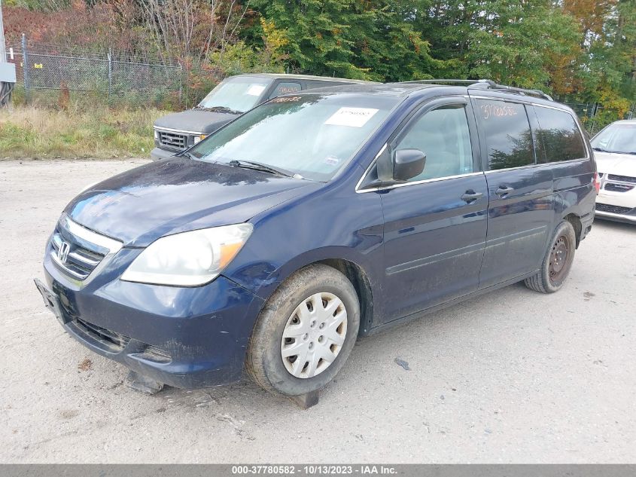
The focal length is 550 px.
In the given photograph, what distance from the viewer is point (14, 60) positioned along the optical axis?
1568cm

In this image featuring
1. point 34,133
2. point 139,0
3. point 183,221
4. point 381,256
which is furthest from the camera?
point 139,0

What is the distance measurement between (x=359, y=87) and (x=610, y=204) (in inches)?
244

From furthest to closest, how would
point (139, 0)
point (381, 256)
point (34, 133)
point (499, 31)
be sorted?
point (499, 31), point (139, 0), point (34, 133), point (381, 256)

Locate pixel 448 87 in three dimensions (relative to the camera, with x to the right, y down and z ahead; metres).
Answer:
(0.99, -1.15, 4.14)

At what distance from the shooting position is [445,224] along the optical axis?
3.74m

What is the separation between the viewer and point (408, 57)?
25438 millimetres

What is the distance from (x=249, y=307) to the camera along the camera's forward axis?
275cm

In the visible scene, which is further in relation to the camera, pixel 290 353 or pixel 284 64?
pixel 284 64

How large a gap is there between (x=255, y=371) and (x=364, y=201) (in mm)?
1175

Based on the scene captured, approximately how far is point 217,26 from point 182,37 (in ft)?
4.73

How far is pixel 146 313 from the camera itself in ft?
8.63

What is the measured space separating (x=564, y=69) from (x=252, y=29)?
17.4 m

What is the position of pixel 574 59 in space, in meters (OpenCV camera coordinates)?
(13.73, -9.54, 29.22)

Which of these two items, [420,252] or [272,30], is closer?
[420,252]

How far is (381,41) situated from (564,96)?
1259 cm

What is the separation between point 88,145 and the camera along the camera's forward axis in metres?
12.5

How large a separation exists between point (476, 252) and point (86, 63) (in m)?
15.1

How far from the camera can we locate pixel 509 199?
14.0ft

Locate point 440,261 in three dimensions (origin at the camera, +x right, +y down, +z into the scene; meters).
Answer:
(0.85, 0.16, 3.77)

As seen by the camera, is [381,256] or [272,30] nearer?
[381,256]

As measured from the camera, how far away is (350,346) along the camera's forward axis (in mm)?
3318

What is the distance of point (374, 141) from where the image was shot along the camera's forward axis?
3.47 metres
